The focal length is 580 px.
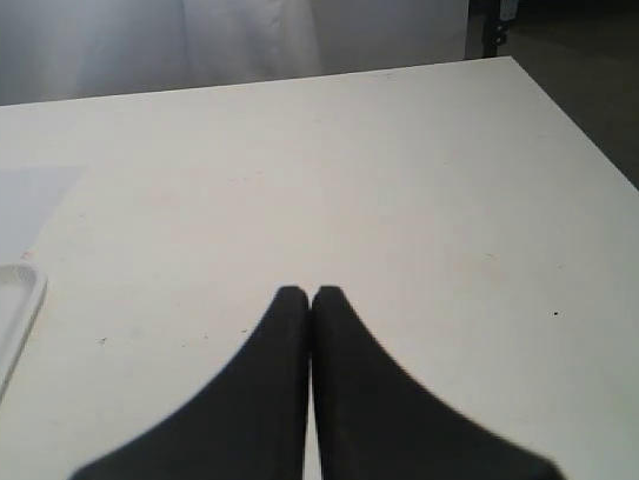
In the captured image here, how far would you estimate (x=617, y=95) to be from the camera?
2.282 metres

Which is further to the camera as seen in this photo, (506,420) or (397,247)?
(397,247)

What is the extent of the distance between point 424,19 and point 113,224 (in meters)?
0.636

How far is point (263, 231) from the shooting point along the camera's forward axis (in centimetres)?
43.7

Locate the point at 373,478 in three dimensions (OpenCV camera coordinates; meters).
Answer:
(0.005, 0.022, 0.055)

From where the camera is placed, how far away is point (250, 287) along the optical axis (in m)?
0.388

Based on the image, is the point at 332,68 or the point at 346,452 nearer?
the point at 346,452

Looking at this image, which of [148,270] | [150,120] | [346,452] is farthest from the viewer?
[150,120]

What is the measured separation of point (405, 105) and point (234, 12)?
308 millimetres

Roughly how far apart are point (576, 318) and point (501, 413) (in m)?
0.087

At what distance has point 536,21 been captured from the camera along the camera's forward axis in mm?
3032

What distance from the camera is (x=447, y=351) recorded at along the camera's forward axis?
337 millimetres

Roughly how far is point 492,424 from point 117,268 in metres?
0.264

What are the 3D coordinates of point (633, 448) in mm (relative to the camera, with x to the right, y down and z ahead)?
(146, 97, 284)

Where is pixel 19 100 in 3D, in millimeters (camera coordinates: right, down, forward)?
(-433, -201, 820)

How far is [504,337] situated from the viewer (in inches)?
13.47

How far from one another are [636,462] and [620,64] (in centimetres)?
266.7

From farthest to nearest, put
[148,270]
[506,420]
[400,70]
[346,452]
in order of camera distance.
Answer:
[400,70], [148,270], [506,420], [346,452]

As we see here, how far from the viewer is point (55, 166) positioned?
0.536 metres

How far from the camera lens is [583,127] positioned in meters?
2.088

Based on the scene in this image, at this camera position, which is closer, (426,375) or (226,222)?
(426,375)

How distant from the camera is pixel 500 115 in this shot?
0.564 metres

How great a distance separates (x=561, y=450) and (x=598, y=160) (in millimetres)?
287
